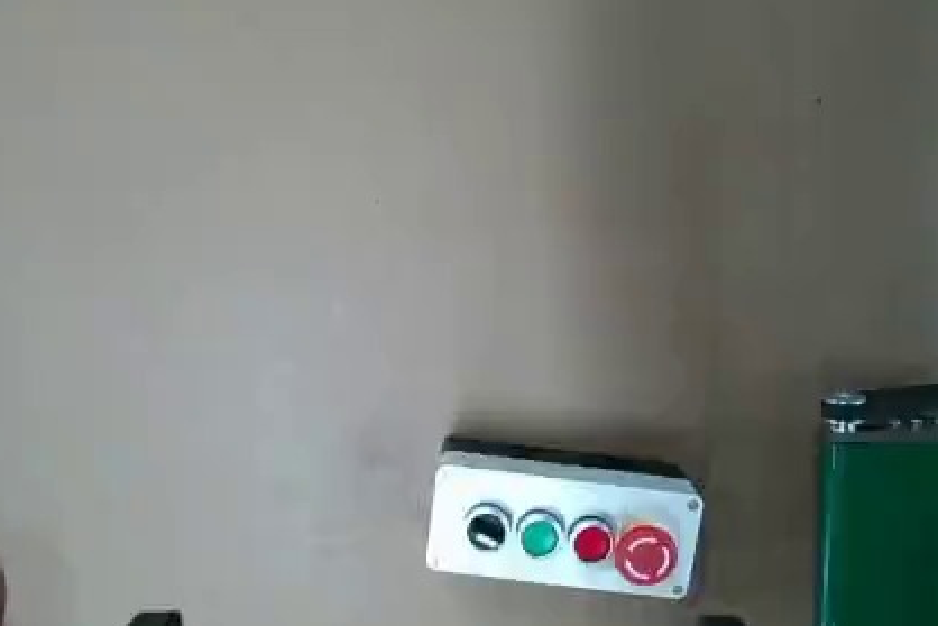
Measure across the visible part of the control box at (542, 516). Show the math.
Real size ≈ 16.9 cm
Edge pixels: (434, 503), (699, 535)
Size in pixels = sqrt((699 - 434)^2 + (535 - 503)^2) = 267 px
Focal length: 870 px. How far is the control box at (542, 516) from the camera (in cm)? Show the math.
Distance from the camera = focal length * real size / size in pixels = 870 * 16.9 / 267 = 55.1 cm
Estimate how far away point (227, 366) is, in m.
0.60
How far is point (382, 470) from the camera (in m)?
0.61
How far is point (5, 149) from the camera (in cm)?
57.3
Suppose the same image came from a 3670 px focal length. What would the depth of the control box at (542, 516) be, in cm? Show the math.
Distance from the camera = focal length * real size / size in pixels = 3670 * 16.9 / 267 = 232.3 cm
